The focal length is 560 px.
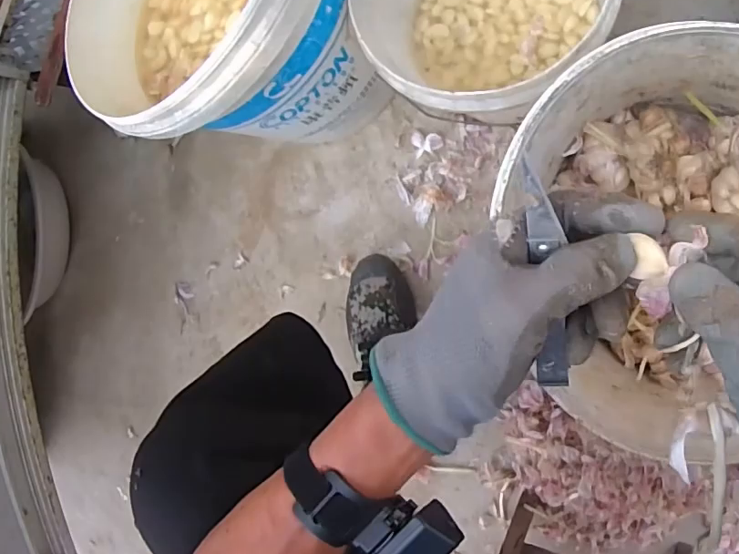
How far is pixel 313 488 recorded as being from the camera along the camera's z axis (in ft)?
0.922

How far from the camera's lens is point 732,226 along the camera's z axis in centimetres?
21.7

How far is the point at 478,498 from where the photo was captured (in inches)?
30.13

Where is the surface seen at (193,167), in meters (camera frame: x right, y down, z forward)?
(-0.308, -0.178, 0.906)

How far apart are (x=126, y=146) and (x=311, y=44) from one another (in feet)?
2.029

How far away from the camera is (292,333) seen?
563 mm

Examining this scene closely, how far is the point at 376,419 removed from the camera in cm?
27.2

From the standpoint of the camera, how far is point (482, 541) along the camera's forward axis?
76.0 cm

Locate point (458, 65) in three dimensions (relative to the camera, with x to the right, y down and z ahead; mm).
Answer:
(95, -254, 640)

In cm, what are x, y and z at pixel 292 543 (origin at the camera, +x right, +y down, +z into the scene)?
(-5.1, 13.8, 27.8)

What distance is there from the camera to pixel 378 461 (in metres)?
0.277

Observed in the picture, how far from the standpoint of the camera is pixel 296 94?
0.573 meters

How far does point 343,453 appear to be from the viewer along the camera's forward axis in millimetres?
279
